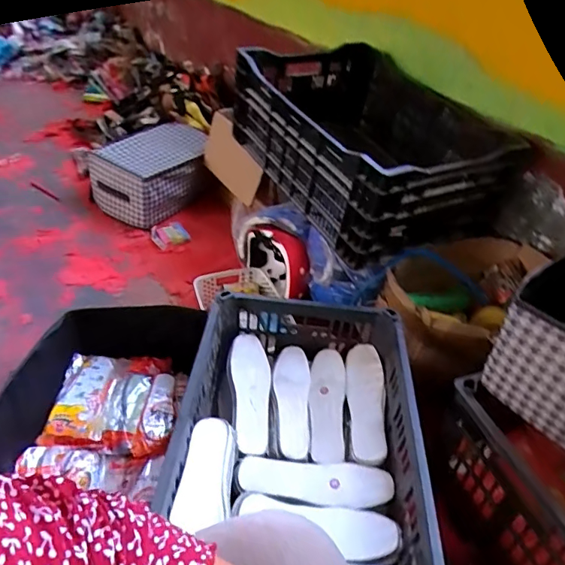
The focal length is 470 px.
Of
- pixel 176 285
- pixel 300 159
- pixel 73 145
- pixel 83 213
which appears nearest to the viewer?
pixel 300 159

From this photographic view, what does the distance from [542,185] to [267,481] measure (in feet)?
2.774

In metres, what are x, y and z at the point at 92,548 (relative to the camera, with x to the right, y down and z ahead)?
(-0.098, 0.137, 0.240)

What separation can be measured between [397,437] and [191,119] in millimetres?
1273

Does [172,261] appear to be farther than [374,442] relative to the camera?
Yes

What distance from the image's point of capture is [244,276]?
1.244 m

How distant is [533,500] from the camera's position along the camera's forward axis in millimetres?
657

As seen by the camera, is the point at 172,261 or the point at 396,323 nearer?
the point at 396,323

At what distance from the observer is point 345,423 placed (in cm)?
80.8

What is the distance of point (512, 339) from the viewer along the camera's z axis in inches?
26.13

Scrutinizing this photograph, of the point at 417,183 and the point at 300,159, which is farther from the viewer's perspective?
the point at 300,159

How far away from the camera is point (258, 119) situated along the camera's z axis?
1186 mm

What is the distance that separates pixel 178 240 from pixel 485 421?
1073mm

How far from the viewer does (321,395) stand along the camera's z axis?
0.854 meters

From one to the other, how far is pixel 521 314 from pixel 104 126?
1855 millimetres

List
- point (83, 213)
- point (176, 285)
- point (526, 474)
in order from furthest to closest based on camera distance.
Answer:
point (83, 213)
point (176, 285)
point (526, 474)

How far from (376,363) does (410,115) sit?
0.740 meters

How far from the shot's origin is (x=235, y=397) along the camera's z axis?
0.824 m

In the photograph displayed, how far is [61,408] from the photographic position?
91.1 cm

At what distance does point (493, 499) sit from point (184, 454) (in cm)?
48.8

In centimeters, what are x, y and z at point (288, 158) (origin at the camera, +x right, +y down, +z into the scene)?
(1.3, -29.1, 109.2)

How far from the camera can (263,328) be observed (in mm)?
905

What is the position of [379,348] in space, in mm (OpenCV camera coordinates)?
(186, 126, 890)
